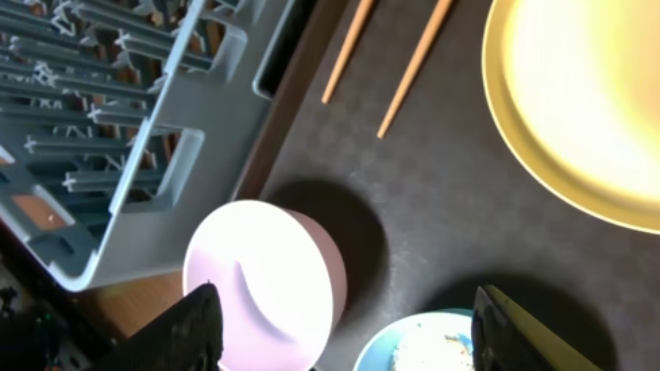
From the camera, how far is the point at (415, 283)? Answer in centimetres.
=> 28.5 centimetres
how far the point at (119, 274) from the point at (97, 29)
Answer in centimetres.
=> 23.2 centimetres
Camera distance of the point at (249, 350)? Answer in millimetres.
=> 318 millimetres
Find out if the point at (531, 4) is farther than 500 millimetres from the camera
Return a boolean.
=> false
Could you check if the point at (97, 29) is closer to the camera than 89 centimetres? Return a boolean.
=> true
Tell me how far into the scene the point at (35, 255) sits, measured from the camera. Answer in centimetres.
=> 30.7 centimetres
